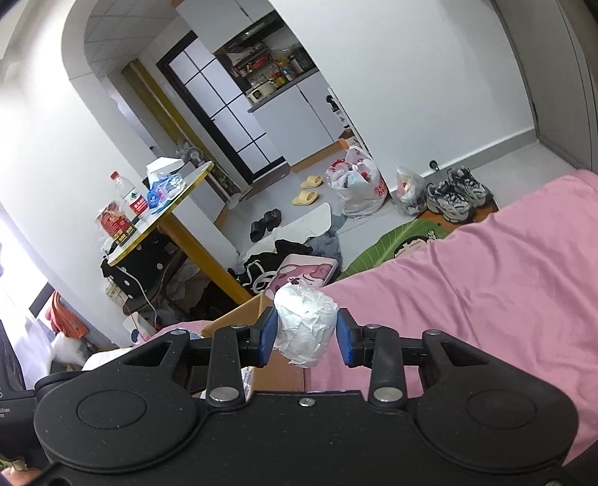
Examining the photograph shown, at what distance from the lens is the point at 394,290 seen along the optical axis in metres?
0.372

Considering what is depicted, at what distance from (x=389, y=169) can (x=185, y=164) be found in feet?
6.896

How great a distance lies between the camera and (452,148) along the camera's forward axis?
1098 mm

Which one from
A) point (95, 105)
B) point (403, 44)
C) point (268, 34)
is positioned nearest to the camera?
point (403, 44)

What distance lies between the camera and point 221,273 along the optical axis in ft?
3.562

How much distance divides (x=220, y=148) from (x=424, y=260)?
2.894m

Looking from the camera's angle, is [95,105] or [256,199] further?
[256,199]

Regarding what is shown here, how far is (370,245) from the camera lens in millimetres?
1196

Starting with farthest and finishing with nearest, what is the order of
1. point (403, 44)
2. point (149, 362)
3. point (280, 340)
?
point (403, 44)
point (280, 340)
point (149, 362)

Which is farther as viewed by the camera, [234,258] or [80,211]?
[234,258]

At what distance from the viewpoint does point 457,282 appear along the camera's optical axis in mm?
317

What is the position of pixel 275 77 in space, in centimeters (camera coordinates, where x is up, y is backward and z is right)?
(152.9, -216.6, -28.5)

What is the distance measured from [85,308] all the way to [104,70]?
2313mm

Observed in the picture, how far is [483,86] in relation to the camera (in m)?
0.883

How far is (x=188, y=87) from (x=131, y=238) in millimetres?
2424

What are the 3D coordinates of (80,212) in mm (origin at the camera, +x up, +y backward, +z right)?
(203, -1184, -1286)

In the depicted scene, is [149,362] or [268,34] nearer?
[149,362]

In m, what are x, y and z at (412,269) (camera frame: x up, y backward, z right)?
(-0.030, -0.378, 0.149)

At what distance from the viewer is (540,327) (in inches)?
7.97

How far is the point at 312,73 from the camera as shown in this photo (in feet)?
6.244

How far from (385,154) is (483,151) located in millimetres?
480

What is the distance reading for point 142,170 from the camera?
4.409 feet

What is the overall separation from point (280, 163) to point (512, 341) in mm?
2899
